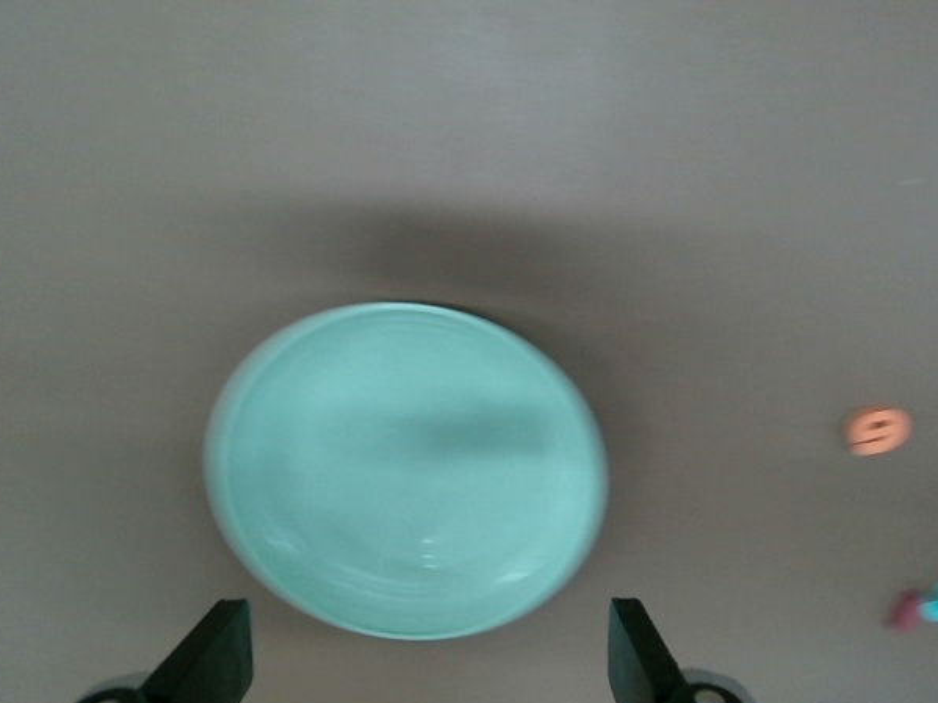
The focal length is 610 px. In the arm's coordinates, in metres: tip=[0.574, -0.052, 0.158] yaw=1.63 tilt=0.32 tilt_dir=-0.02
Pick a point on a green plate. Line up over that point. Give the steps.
Green plate: at (404, 461)
Going straight down, the gripper lands at: (456, 378)
Offset right in the picture ~ -0.030 m
Offset up in the picture ~ -0.048 m
Picture right, in the arm's axes = (cos(yaw), sin(yaw)) = (cos(1.63), sin(1.63)) = (-0.059, 0.998)
Picture up, in the arm's axes = (-sin(yaw), cos(yaw)) = (-0.998, -0.059)
Move = offset right * picture right + offset up * picture up = -0.030 * (-0.059, 0.998) + (-0.048) * (-0.998, -0.059) = (0.050, -0.027) m
Goal = tip + move = (0.574, -0.052) + (0.050, -0.027) = (0.624, -0.079) m
Distance to move = sqrt(0.050**2 + (-0.027)**2) = 0.057 m
Lined up to begin with (within 0.02 m)? 0.057 >= 0.02, so no
